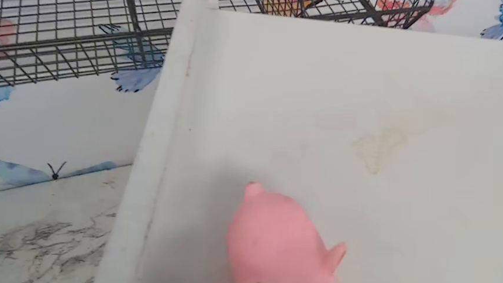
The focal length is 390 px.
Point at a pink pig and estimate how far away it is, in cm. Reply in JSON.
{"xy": [284, 266], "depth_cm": 11.2}
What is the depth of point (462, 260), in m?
0.150
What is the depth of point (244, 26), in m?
0.215
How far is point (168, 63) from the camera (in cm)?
16.7
